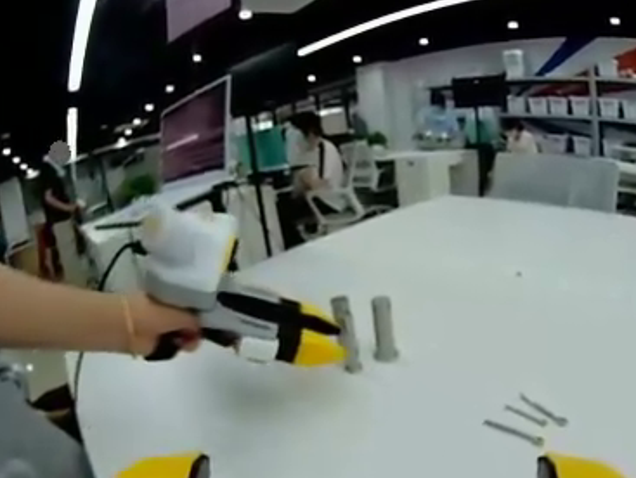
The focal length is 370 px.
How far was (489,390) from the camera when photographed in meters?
0.274

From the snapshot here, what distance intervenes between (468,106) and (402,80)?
2.710 meters

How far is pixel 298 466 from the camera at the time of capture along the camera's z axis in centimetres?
23.4

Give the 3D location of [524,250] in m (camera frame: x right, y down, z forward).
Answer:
(0.375, 0.010, 0.599)

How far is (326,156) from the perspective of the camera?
8.552 ft

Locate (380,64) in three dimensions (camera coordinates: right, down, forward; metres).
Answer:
(1.009, -3.143, 5.981)

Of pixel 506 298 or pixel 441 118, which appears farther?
pixel 441 118

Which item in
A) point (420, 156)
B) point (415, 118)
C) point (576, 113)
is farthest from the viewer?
point (415, 118)

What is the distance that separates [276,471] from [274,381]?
121 mm

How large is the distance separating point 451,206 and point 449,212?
0.063 metres

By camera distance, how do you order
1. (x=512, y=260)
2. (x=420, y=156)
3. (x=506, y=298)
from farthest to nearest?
(x=420, y=156), (x=512, y=260), (x=506, y=298)

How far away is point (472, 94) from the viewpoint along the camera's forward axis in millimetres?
3691

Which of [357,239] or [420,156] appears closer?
[357,239]

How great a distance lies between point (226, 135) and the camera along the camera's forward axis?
77.9 cm

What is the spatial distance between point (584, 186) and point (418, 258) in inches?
27.54

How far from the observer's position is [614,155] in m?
3.741

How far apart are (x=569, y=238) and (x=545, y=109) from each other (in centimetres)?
512.4

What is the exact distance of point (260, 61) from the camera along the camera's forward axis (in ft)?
6.402

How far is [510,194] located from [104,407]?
47.26 inches

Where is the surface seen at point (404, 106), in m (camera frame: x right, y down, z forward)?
(1.457, -2.389, 6.102)

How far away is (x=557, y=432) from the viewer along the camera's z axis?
0.207 meters

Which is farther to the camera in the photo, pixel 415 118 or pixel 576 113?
pixel 415 118

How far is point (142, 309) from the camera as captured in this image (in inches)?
10.51
